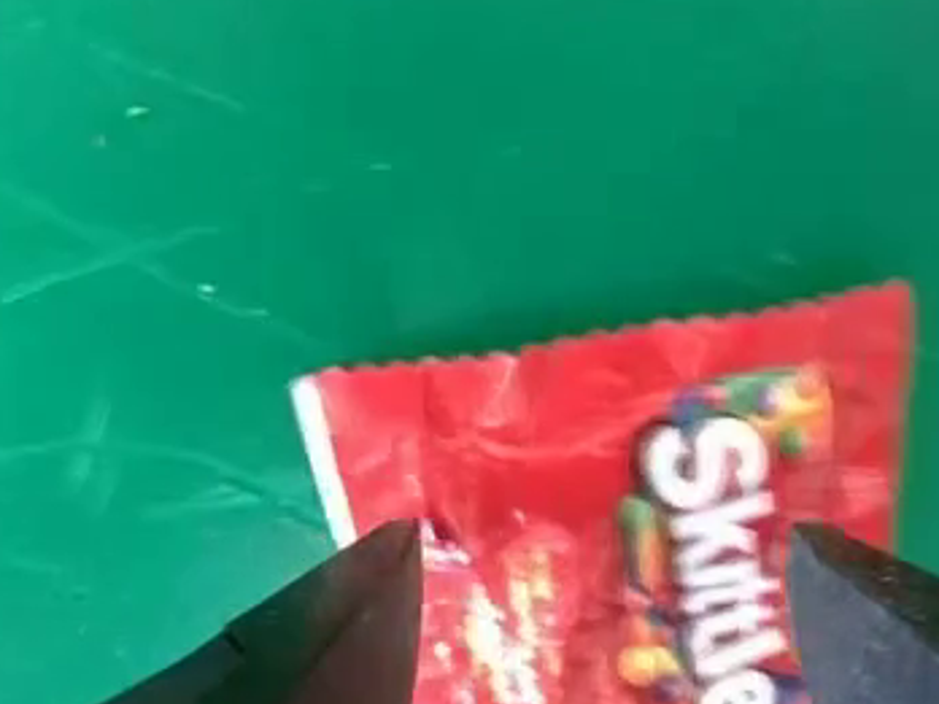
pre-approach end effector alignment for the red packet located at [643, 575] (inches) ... right 0.2, down 0.1
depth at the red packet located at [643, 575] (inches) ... 4.5
